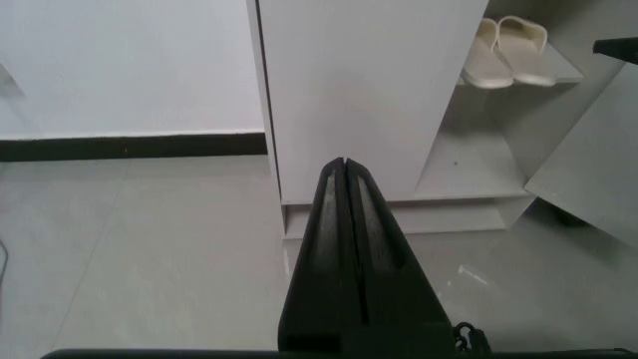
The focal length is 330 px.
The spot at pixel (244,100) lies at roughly 61 cm from the camera.
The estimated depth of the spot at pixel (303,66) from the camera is 32 cm.
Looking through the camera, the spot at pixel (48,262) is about 56 cm away.
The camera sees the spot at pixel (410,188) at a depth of 49 cm.
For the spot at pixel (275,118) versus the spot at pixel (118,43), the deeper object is the spot at pixel (118,43).
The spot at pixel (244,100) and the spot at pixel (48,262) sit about 44 cm from each other.
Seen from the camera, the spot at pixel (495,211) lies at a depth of 62 cm.
